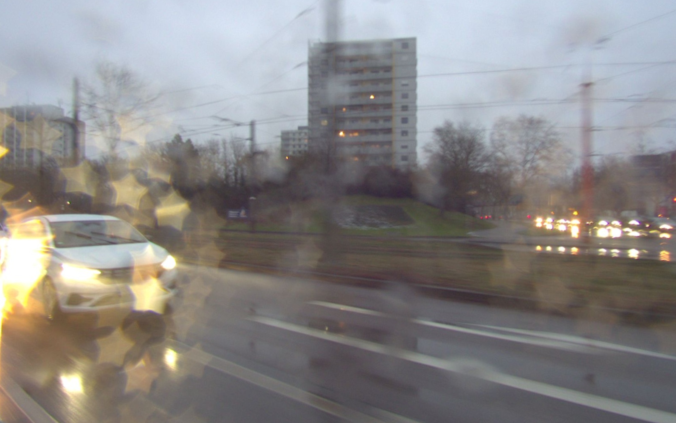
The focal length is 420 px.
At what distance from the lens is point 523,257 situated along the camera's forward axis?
16399 mm

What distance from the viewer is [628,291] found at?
24.7ft

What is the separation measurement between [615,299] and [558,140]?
79701mm

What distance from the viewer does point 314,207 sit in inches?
2156

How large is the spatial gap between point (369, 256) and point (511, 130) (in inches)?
2745

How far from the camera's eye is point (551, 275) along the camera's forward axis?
1000cm

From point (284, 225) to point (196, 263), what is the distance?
1460 inches

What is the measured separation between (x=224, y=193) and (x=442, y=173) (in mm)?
31633

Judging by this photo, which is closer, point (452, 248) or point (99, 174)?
point (452, 248)

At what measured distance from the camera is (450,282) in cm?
827

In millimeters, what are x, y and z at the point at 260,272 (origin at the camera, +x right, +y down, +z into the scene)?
(-1949, 1476, 10556)

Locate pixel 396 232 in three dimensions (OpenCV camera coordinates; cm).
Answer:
(612, 211, 4463)

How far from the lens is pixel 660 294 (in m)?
6.87

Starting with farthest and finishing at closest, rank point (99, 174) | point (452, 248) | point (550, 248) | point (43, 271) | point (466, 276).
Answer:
point (99, 174), point (550, 248), point (452, 248), point (466, 276), point (43, 271)

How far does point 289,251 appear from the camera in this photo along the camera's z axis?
17.7m

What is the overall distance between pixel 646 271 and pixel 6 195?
3865 centimetres

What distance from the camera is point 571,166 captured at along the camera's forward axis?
2828 inches

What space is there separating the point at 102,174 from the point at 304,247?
124 feet

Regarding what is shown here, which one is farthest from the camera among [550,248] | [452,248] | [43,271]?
[550,248]

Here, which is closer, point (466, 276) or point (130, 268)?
point (130, 268)

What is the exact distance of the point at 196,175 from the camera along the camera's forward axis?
55806 millimetres

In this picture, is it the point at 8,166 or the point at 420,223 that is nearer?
the point at 8,166

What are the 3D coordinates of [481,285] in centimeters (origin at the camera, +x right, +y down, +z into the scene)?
(268, 134, 801)
